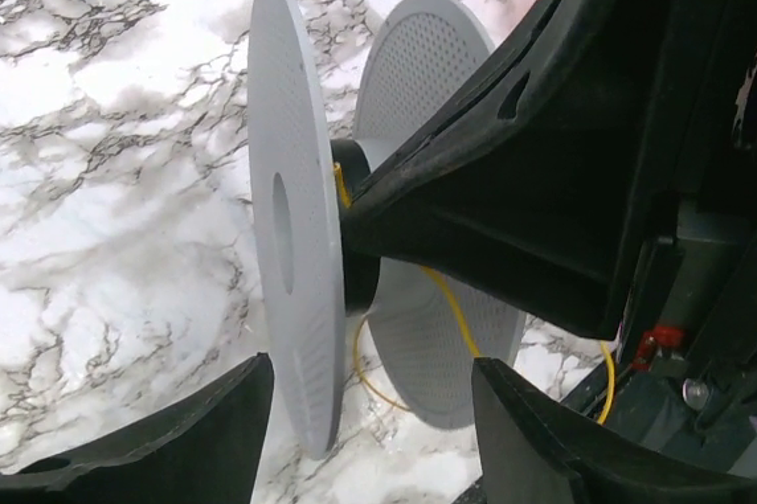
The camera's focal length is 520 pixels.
how far is the hand from the reel at pixel (428, 319) at the finger tips
Measure in centimeters.
Answer: 10.0
